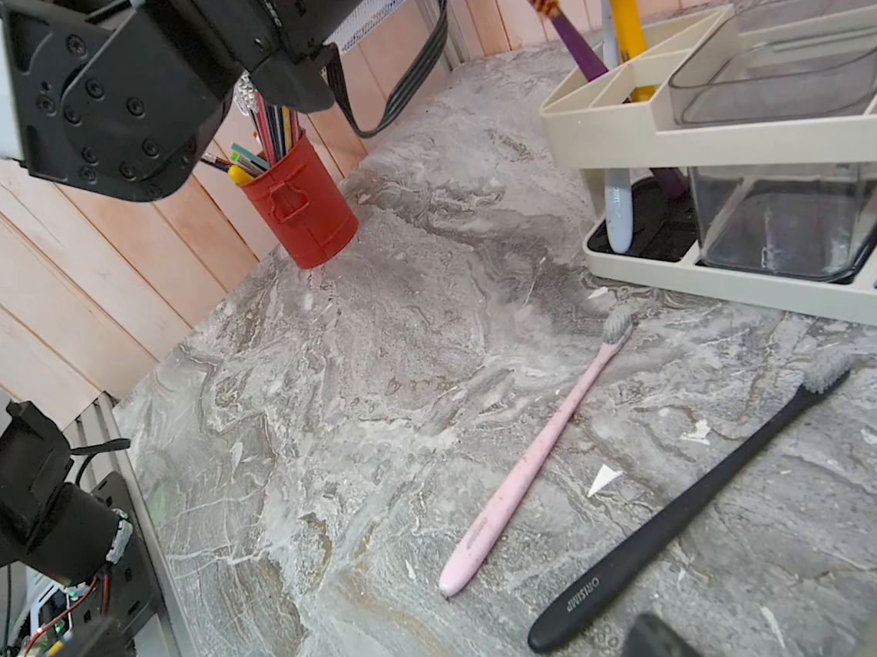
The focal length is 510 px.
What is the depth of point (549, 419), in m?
0.31
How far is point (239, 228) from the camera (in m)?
0.76
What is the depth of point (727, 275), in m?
0.28
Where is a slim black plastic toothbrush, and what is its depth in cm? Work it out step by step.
Position in the image: (683, 513)
Opposite edges: (530, 649), (855, 357)
Span in pixels = √((855 - 530)² + (649 - 357)²) = 437 px
True span ≈ 18.8 cm
Distance from the camera = focal length · true span / span in pixels = 510 · 18.8 / 437 = 21.9 cm
